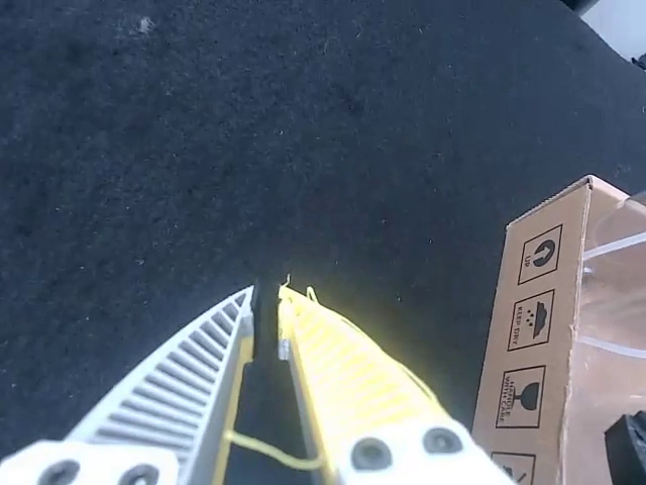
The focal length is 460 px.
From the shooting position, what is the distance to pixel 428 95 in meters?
0.264

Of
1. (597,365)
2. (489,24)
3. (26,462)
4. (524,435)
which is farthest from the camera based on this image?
(489,24)

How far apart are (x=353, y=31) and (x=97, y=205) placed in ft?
0.569

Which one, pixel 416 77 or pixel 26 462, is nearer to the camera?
pixel 26 462

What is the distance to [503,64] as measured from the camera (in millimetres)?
297

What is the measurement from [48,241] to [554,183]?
26.1 centimetres

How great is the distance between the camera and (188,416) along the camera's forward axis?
8.1 cm

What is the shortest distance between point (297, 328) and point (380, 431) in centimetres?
4.4

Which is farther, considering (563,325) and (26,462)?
(563,325)

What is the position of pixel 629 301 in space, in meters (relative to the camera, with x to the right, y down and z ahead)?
(0.170, 0.034, 0.245)

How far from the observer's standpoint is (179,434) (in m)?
0.077

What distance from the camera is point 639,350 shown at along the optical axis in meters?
0.238

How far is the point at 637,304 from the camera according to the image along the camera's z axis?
246 mm

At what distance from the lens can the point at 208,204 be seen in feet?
0.643

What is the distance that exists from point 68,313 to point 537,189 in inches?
9.59

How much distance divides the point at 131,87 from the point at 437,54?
179 millimetres

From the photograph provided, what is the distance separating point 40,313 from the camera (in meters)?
0.161

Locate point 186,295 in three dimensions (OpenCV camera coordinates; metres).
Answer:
(-0.049, 0.023, 0.179)

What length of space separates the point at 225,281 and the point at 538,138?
0.211 metres

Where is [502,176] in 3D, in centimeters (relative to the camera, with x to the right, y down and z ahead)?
(10.7, -3.4, 25.8)

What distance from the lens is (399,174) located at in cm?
23.5

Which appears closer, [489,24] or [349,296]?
[349,296]

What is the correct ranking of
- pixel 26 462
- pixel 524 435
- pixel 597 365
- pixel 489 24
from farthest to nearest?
pixel 489 24 > pixel 597 365 > pixel 524 435 > pixel 26 462
